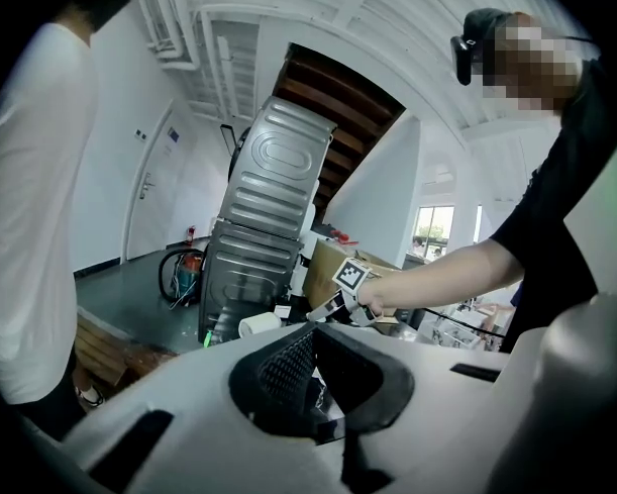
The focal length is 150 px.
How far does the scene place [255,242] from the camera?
0.840 meters

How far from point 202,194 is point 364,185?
3359mm

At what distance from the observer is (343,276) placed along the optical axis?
0.349 metres

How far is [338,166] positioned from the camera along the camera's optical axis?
190.2cm

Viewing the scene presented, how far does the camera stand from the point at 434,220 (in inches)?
115.07

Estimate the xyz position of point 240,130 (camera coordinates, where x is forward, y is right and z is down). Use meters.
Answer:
(2.243, -1.235, -2.096)

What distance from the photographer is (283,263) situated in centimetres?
90.8

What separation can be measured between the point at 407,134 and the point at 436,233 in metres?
2.608

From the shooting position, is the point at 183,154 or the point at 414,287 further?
the point at 183,154

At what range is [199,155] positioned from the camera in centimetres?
233.5

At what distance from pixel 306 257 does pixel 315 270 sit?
1.622 ft

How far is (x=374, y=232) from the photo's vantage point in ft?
4.796

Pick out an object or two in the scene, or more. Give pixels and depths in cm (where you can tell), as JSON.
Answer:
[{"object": "wooden pallet", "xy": [108, 346]}, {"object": "white beamed ceiling", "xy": [294, 13]}, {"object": "pale door", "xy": [153, 189]}, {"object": "tall ribbed grey metal cabinet", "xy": [270, 213], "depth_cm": 84.1}]

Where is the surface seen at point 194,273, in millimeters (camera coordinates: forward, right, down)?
(1210, -1047, 240)

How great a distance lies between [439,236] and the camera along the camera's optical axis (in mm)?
2737

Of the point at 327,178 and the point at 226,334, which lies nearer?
the point at 226,334

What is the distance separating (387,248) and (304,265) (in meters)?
0.850

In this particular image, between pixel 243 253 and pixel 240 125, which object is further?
pixel 240 125
